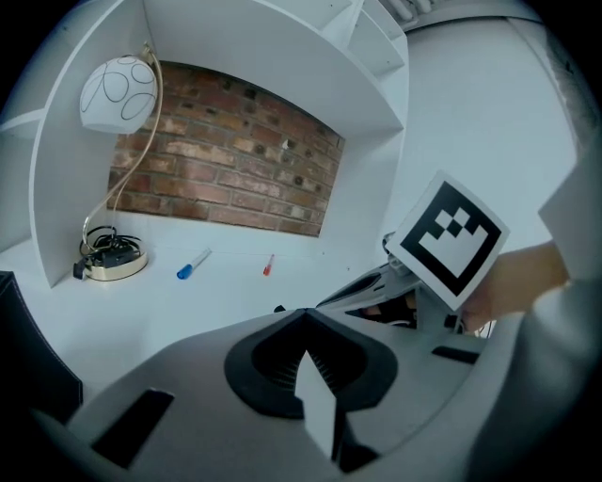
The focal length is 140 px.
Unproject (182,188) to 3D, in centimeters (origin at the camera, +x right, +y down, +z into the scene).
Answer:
(-34.8, -14.4, 32.7)

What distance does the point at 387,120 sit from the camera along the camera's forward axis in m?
0.306

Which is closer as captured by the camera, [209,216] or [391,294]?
[391,294]

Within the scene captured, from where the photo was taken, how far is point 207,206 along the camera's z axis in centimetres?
38.3

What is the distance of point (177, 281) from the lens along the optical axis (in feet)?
0.671

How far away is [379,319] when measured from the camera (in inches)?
4.10

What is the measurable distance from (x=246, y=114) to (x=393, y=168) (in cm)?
47.6

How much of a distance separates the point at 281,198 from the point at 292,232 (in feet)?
0.475

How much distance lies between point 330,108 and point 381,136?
185mm

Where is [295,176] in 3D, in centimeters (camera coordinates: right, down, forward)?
(-2.8, -23.2, 50.8)

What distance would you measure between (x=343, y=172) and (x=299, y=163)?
0.557 ft

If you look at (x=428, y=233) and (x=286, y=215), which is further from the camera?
(x=286, y=215)

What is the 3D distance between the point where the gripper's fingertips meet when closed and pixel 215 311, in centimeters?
16.7

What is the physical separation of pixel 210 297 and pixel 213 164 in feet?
1.214

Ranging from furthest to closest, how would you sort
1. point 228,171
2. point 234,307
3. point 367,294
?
point 228,171 → point 234,307 → point 367,294

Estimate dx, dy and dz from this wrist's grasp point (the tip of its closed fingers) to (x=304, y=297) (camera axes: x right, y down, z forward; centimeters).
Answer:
(-0.6, 7.2, 18.0)

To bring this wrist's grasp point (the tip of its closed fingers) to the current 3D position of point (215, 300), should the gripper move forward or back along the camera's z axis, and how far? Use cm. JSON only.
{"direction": "forward", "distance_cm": 9.2}

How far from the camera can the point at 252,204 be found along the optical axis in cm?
45.9

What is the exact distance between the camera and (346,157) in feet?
1.603

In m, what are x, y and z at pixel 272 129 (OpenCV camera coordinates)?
(-0.104, -0.366, 0.404)

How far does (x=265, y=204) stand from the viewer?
483 millimetres

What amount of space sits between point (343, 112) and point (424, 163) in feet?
0.905

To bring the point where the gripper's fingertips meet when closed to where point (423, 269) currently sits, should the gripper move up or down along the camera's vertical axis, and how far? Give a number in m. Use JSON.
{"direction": "up", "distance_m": 0.035}

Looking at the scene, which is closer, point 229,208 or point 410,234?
point 410,234

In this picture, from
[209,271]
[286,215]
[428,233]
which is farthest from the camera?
[286,215]

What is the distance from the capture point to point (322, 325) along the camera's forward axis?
8.3cm

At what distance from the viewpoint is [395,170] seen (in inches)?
13.49
